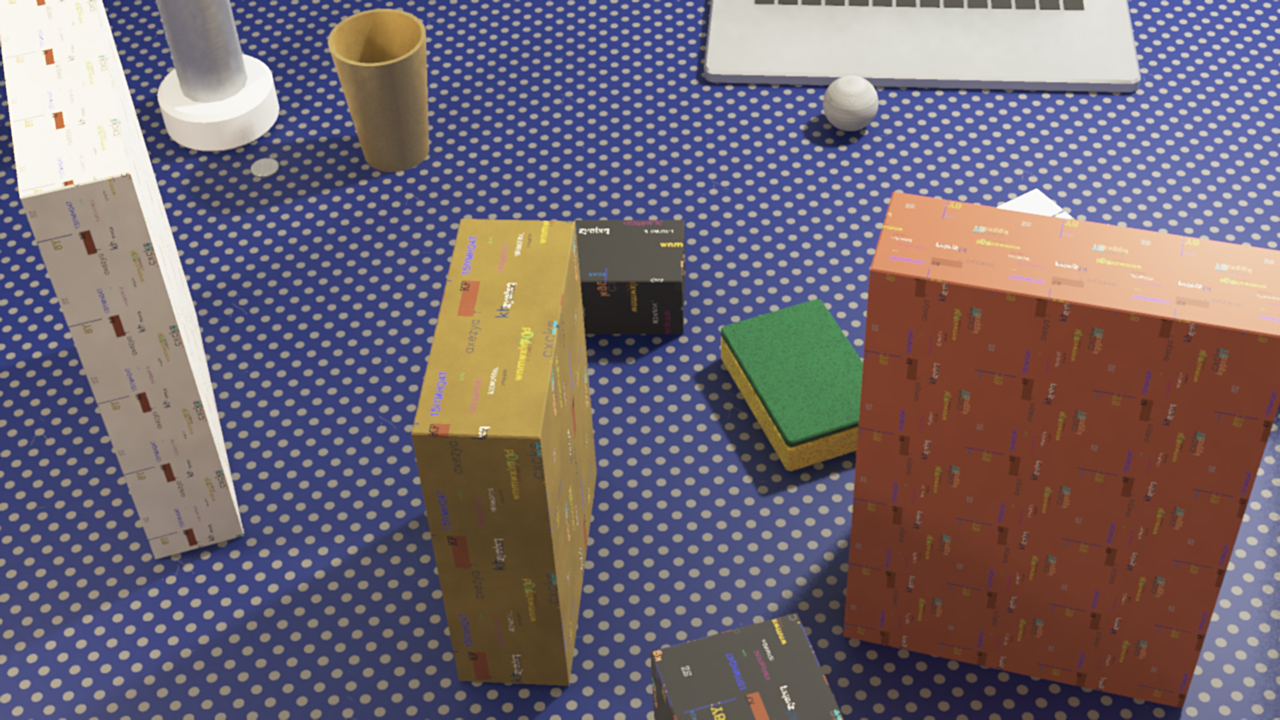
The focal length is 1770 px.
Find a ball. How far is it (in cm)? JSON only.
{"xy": [850, 103], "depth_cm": 130.8}
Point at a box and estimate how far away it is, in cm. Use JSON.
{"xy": [1056, 441], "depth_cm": 85.4}
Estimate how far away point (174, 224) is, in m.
1.292
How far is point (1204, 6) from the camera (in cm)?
143.3
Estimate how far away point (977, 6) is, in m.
1.423
